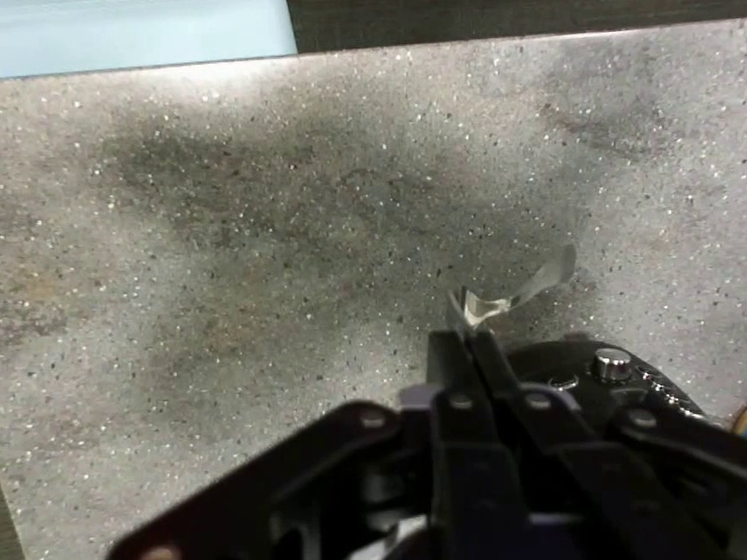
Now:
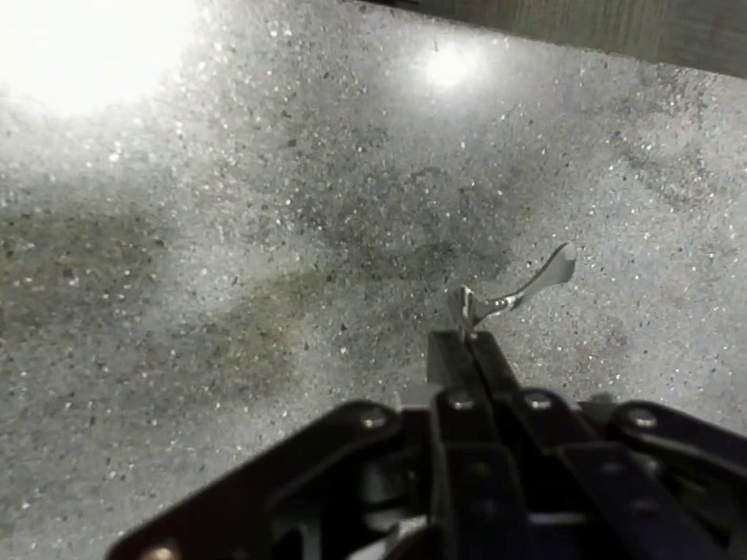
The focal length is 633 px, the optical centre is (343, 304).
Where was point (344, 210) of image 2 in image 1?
[288, 214]
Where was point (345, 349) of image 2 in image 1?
[310, 315]
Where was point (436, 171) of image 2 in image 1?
[363, 171]
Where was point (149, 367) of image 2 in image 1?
[164, 338]
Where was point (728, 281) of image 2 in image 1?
[719, 218]
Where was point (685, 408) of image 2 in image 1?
[683, 341]
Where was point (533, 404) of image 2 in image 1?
on the gripper
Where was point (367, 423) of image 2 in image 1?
on the gripper
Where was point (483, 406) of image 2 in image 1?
on the gripper
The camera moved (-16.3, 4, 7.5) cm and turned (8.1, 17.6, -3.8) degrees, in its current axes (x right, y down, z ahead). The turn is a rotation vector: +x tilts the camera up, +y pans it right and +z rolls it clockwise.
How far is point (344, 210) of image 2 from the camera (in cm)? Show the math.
Same point in image 1: (288, 214)
Lens distortion: small
Corrected for the turn = (288, 214) rotated by (-8.1, -17.6, 3.8) degrees = (85, 291)
Parallax in x = 85 - 344 = -259 px
Pixels from centre = 85 - 343 = -258 px
Depth = (focal length * move right - pixels from centre * move ahead) / parallax = (633 * (-16.3) - (-258) * 7.5) / (-259) = (-10317.9 - (-1935)) / (-259) = -8382.9 / (-259) = 32.4 cm
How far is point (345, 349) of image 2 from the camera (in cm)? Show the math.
Same point in image 1: (310, 315)
Lens distortion: small
Corrected for the turn = (310, 315) rotated by (-8.1, -17.6, 3.8) degrees = (99, 401)
Parallax in x = 99 - 345 = -246 px
Pixels from centre = 99 - 343 = -244 px
Depth = (focal length * move right - pixels from centre * move ahead) / parallax = (633 * (-16.3) - (-244) * 7.5) / (-246) = (-10317.9 - (-1830)) / (-246) = -8487.9 / (-246) = 34.5 cm
